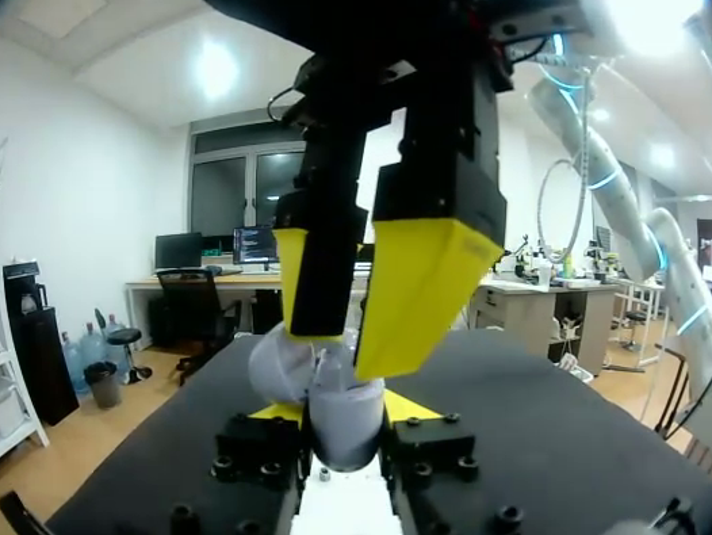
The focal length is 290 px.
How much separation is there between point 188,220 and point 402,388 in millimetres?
3308

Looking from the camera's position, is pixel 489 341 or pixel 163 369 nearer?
pixel 489 341

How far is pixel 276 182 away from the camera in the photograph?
9.619 feet

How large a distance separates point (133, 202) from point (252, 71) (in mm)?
1644

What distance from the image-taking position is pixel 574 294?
154.2 cm

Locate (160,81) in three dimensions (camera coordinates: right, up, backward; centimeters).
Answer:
(-162.6, 162.2, -160.3)

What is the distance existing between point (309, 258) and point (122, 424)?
1826 mm

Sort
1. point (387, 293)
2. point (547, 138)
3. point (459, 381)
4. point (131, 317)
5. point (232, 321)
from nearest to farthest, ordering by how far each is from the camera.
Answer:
point (387, 293) < point (459, 381) < point (232, 321) < point (131, 317) < point (547, 138)

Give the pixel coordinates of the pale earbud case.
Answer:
(335, 407)

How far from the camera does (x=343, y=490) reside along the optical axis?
19.5cm

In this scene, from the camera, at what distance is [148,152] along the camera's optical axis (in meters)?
2.22

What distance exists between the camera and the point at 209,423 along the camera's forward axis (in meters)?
0.29

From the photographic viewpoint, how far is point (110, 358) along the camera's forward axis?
140.7cm

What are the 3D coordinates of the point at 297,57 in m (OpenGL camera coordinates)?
(-0.447, 1.698, -1.800)

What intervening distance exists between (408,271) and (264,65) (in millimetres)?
2567

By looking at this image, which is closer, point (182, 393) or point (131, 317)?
point (182, 393)

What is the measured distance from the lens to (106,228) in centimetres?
172.5

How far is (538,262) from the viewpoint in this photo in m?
2.17

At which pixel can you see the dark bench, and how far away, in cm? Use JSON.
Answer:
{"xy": [548, 420], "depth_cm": 27.1}
